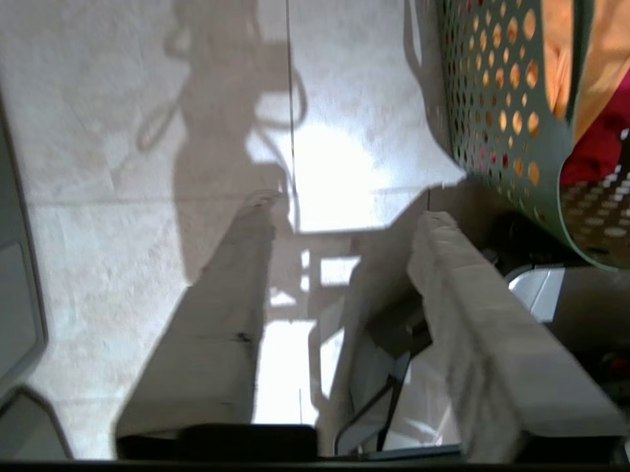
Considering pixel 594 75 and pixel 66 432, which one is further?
pixel 66 432

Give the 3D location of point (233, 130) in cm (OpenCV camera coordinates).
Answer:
(-11.8, -15.1, 60.5)

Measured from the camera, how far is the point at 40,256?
60.7 centimetres

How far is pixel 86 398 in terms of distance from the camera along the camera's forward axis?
65.4 cm

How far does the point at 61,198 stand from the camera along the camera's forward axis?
59.7 cm

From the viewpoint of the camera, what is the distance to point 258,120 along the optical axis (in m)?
0.61

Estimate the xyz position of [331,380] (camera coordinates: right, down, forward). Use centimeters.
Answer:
(2.7, 23.9, 70.1)

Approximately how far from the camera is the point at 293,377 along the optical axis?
0.69 metres

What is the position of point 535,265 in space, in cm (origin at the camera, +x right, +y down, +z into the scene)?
(21.1, 2.8, 41.0)

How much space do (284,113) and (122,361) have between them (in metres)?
0.45

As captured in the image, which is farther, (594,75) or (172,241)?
(172,241)

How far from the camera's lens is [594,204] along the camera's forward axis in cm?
47.2

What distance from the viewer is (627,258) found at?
0.35 m

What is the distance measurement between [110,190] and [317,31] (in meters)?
0.37

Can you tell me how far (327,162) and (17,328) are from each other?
49.0 centimetres

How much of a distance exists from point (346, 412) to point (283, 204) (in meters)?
0.37

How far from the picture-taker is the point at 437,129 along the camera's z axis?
632 millimetres

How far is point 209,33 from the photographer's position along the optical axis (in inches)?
22.82

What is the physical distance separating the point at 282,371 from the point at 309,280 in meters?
0.16

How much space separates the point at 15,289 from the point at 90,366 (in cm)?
16.5
